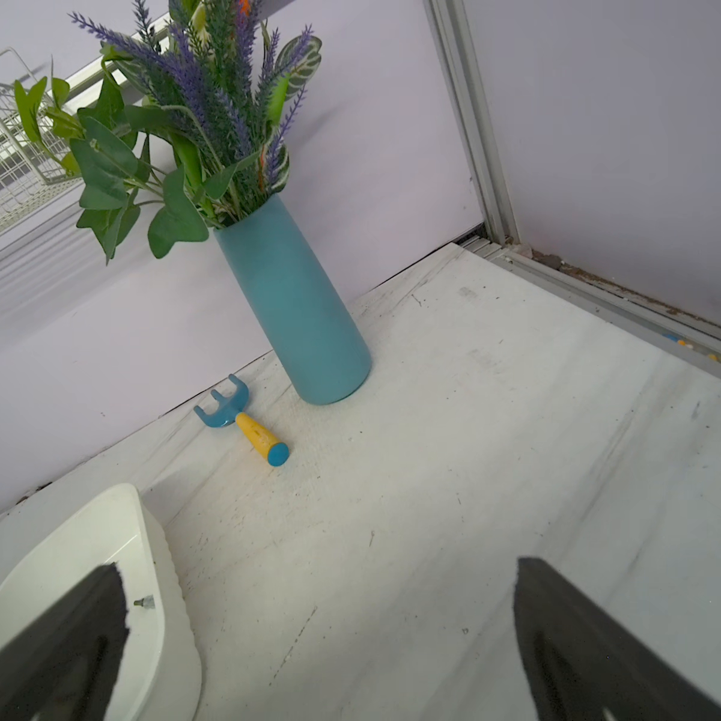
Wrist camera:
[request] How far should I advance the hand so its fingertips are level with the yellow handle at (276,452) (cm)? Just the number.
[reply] 27.4
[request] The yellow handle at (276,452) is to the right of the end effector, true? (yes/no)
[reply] no
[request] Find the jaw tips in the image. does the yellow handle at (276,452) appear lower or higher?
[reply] higher
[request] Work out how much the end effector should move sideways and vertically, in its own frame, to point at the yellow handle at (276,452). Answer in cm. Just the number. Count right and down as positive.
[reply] (-4.4, 19.0)
